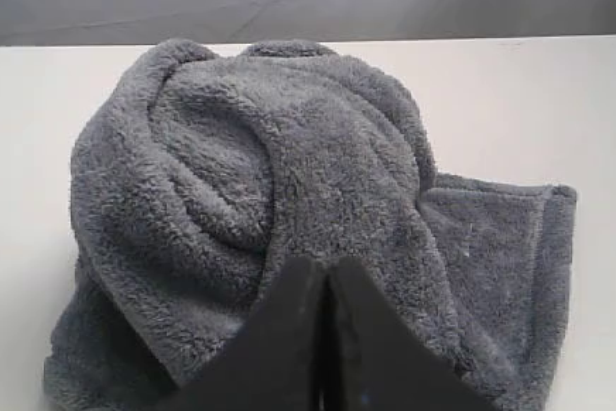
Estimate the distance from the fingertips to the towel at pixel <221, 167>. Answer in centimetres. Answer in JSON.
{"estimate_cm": 20.9}
